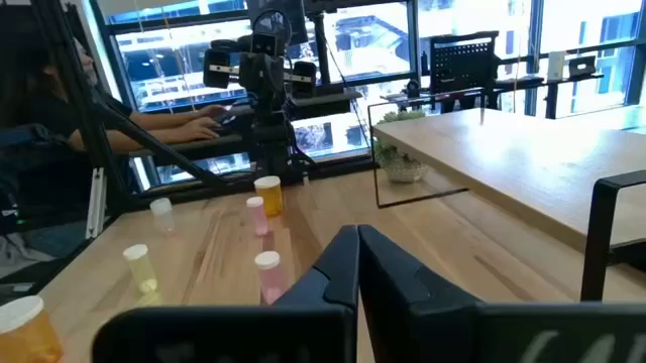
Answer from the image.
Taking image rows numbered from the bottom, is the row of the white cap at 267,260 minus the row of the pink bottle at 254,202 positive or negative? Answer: negative
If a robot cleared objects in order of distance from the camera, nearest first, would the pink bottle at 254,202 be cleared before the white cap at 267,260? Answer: no
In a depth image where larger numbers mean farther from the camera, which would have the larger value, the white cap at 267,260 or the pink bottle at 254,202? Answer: the pink bottle
